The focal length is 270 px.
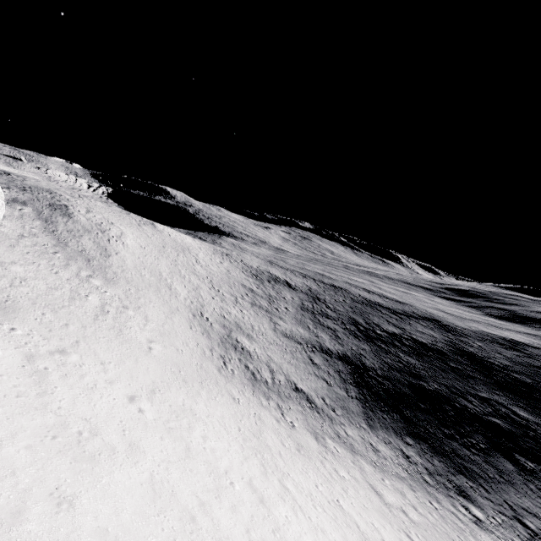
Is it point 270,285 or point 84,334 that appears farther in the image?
point 270,285

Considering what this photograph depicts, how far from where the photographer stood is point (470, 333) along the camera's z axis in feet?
228

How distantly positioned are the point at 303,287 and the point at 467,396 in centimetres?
4092

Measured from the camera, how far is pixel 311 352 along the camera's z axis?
4175 cm

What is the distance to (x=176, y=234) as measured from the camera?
202ft

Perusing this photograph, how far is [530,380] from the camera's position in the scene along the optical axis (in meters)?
48.4

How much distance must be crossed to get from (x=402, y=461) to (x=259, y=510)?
21.8m

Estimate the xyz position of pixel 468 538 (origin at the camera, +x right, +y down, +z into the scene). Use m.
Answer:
(14.89, 20.09, 20.31)

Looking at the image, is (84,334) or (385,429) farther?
(385,429)

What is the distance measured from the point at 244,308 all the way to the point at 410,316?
5136cm

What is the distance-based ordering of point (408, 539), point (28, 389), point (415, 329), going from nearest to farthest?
1. point (28, 389)
2. point (408, 539)
3. point (415, 329)

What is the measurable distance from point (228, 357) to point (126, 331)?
11.7m

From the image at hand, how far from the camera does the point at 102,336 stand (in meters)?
20.2

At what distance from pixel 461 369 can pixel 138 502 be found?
56.5m

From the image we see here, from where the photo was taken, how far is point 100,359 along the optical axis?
17.6 metres

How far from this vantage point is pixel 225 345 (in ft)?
107

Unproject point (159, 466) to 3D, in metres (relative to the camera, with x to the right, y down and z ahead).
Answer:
(-4.87, 8.57, 11.85)

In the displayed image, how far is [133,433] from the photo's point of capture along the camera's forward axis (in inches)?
512

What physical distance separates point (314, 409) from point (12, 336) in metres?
27.2

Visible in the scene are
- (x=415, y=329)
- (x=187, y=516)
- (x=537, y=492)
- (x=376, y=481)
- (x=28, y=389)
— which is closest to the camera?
(x=187, y=516)

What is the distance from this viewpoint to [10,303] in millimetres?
17078

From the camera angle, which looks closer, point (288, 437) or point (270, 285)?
point (288, 437)

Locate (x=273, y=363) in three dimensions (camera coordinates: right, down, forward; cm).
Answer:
(38, 1187, 3469)
